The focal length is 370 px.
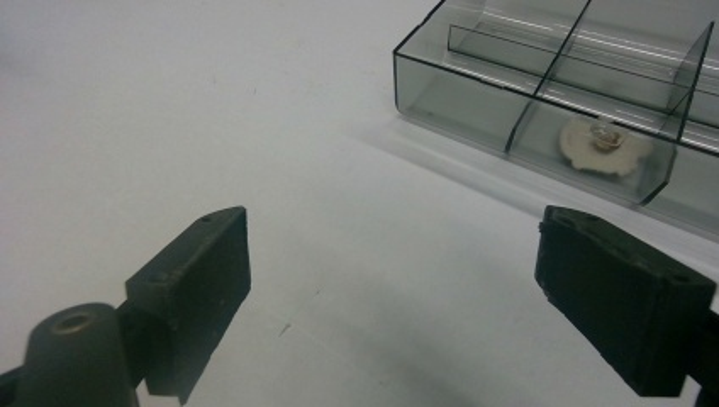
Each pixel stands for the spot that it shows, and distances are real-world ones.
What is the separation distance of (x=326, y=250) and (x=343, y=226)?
0.54 inches

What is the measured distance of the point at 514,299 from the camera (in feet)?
0.476

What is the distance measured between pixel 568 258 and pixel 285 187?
13.4 centimetres

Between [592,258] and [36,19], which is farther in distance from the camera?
[36,19]

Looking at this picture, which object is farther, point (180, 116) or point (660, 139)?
point (180, 116)

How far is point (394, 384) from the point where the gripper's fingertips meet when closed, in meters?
0.062

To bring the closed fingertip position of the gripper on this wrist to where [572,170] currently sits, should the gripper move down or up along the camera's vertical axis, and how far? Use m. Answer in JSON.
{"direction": "up", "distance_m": 0.021}

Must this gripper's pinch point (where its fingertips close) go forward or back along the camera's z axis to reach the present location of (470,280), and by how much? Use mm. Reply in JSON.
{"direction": "forward", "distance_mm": 38}

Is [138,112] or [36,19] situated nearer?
[138,112]

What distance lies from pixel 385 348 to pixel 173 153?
156mm

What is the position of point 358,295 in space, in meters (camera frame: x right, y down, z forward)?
(0.000, 0.038, 0.151)

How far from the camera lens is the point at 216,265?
7.8 cm

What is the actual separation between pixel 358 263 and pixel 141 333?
10.3cm

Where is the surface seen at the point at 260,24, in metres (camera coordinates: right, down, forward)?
(-0.074, -0.133, 0.274)

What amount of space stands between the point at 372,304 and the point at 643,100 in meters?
0.175

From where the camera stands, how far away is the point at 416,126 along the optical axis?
20.2 cm

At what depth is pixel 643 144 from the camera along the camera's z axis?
0.133m

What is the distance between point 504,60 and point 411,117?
6.4 centimetres

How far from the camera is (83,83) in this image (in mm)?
253

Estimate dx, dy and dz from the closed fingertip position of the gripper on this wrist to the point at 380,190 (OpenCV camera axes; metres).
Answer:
(0.002, -0.012, 0.067)

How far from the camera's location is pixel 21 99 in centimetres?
24.9

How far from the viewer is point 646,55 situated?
0.707 feet

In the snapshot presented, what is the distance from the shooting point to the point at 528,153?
17.1 centimetres

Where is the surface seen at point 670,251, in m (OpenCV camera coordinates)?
(0.128, 0.020, 0.150)

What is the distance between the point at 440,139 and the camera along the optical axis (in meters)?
0.195

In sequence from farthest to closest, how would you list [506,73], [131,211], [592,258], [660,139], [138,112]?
[138,112], [506,73], [131,211], [660,139], [592,258]

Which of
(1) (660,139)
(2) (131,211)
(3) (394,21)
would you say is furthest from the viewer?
(3) (394,21)
